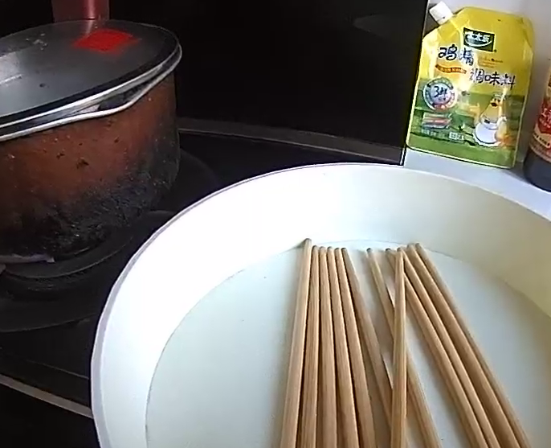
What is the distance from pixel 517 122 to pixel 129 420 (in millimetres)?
491

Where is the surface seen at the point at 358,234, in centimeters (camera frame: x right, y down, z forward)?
(5.8, 0.7, 34.1)

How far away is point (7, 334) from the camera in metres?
0.245

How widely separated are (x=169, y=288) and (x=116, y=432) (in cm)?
10.6

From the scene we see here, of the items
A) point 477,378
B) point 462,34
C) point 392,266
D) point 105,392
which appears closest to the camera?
point 105,392

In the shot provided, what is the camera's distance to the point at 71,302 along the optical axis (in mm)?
282

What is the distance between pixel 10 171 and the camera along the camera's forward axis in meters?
0.233

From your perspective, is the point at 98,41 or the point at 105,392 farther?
the point at 98,41

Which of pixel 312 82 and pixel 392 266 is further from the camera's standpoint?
pixel 312 82

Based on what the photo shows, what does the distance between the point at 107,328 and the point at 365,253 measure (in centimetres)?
19.0

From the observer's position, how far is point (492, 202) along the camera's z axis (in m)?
0.308

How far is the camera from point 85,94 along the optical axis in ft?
0.758

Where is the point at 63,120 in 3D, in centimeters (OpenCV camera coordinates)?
(-10.4, -5.5, 22.6)

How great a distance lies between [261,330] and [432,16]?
1.318 ft

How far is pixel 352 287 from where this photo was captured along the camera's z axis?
0.997 feet

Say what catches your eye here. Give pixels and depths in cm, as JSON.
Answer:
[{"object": "round white basin", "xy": [135, 299], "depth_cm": 23.3}, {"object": "lidded brown pot", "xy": [38, 138], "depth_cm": 22.7}, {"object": "yellow seasoning pouch", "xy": [472, 89], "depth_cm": 50.0}]

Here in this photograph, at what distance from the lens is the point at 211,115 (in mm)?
554

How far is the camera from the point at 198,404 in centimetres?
23.4
